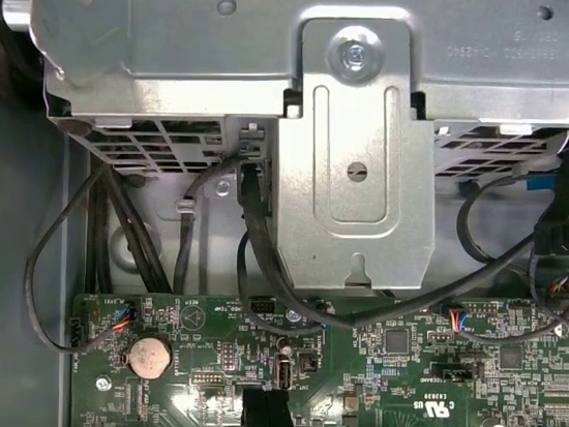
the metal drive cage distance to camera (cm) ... 12.5
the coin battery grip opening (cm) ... 1.9
